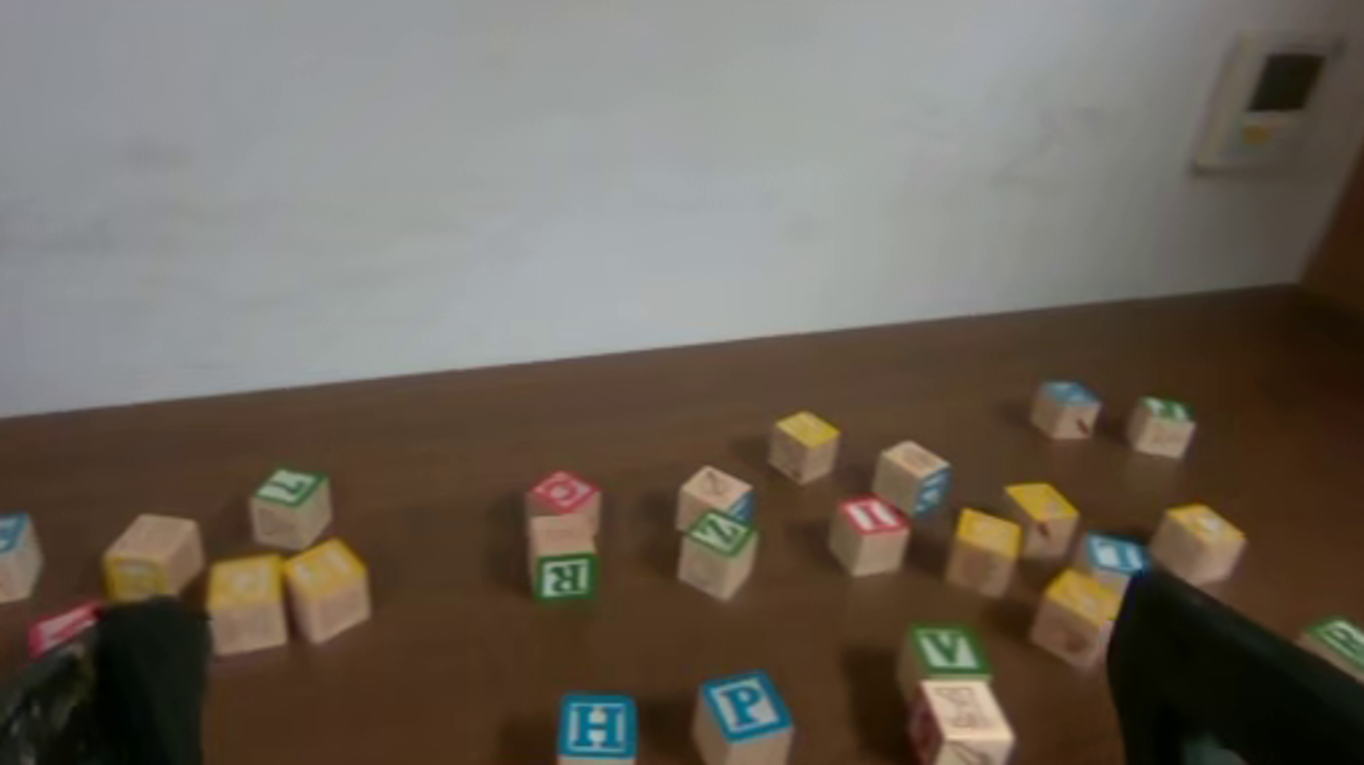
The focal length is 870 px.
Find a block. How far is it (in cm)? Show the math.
Pixel: (744, 728)
Opposite edges: (695, 740), (791, 716)
Size in the image = √((791 - 695)² + (740 - 716)²) = 99 px
Physical size ≈ 4.4 cm
Distance from the camera = focal length · physical size / size in the image = 870 · 4.4 / 99 = 38.7 cm
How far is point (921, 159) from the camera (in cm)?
71.8
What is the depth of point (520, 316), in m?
0.660
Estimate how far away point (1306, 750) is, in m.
0.066
